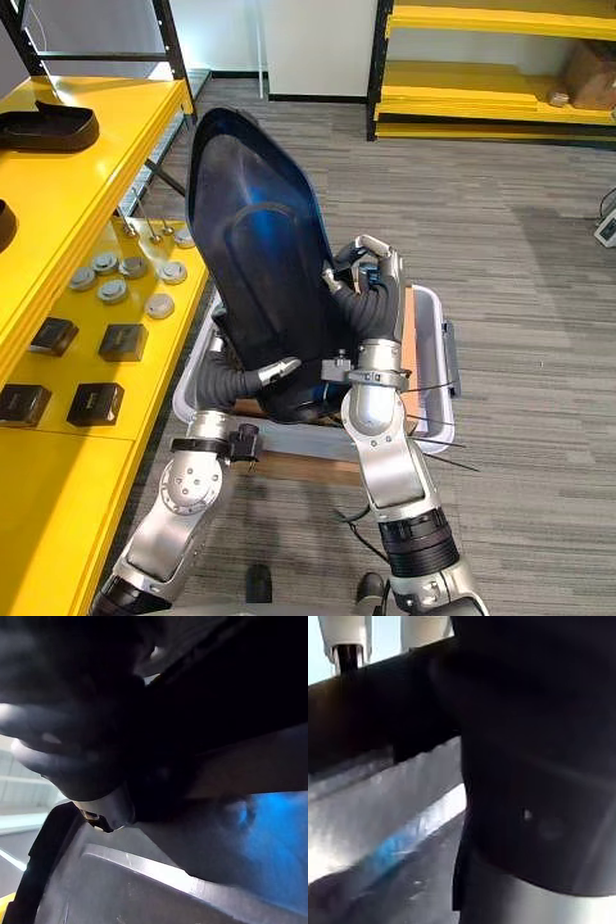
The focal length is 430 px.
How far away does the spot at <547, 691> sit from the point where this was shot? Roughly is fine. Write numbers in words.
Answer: Sixty-five millimetres.
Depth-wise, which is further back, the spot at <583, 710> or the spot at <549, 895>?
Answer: The spot at <549, 895>.
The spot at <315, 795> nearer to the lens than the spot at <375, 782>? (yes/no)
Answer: Yes.
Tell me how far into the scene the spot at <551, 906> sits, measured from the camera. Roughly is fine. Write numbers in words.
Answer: Eighty-six millimetres.
